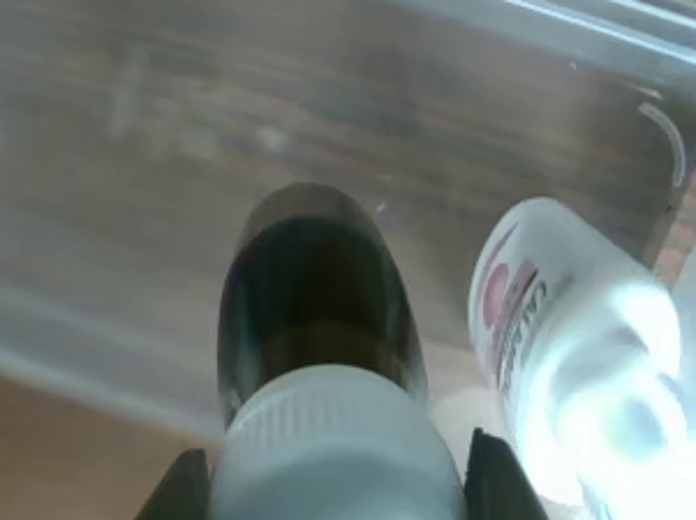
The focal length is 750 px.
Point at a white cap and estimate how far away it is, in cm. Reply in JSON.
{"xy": [336, 491], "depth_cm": 7.5}
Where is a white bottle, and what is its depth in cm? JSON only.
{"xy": [572, 317], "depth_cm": 18.2}
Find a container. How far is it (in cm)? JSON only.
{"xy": [91, 31], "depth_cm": 27.5}
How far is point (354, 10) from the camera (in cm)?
26.5
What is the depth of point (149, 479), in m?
0.31
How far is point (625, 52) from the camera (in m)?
0.26
